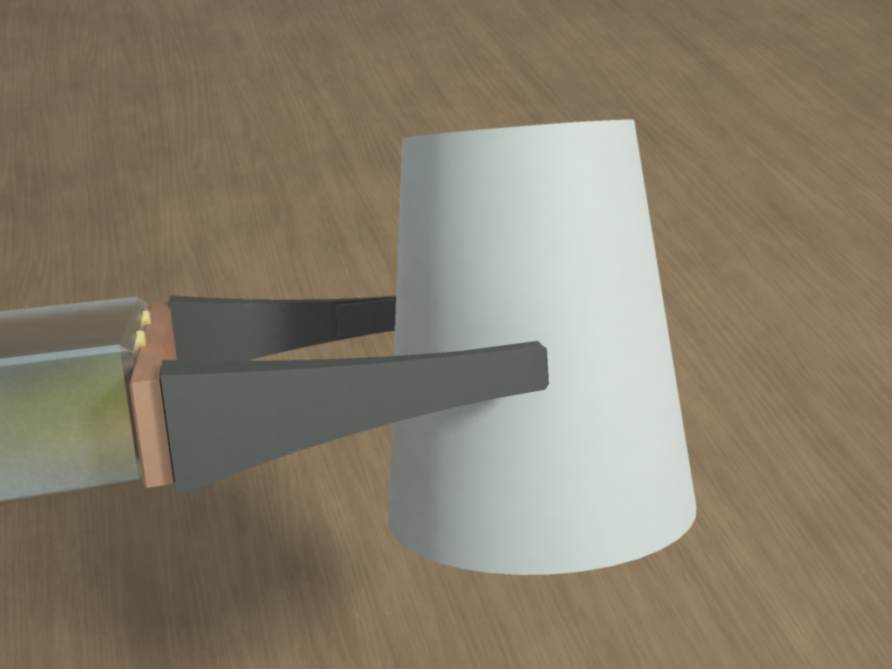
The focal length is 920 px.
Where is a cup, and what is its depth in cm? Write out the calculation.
Pixel: (599, 318)
Edge pixels: (512, 127), (546, 573)
Size in pixels = sqrt((546 - 512)^2 + (573 - 127)^2) = 447 px
Real size ≈ 10.7 cm
Distance from the camera = focal length * real size / size in pixels = 920 * 10.7 / 447 = 22.0 cm
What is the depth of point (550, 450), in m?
0.22
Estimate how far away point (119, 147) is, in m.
0.71
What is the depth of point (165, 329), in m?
0.23
